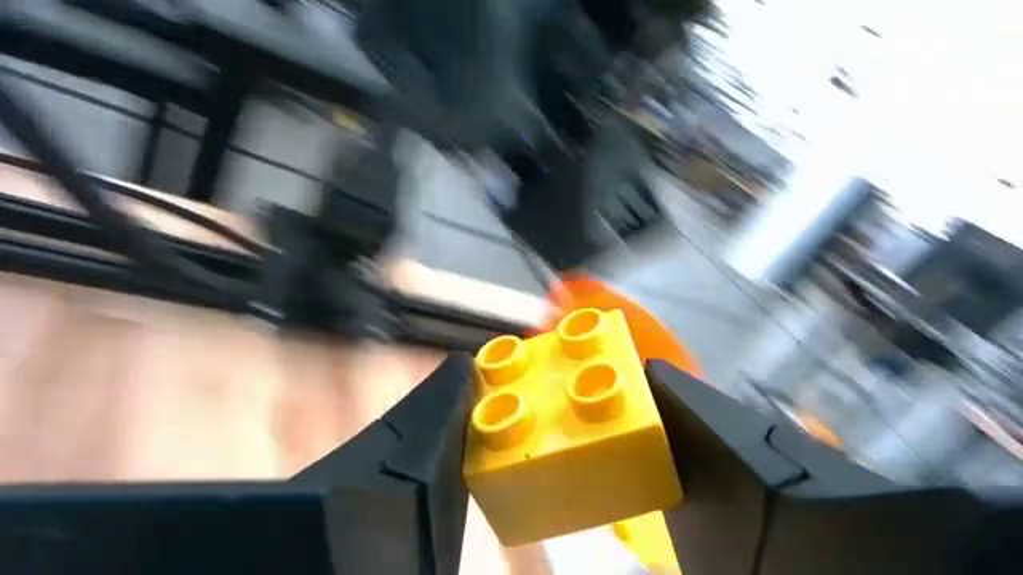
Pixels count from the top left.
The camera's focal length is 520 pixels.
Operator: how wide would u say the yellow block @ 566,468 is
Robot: 0.030 metres wide.
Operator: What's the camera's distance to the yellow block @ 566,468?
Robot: The depth is 0.078 metres.
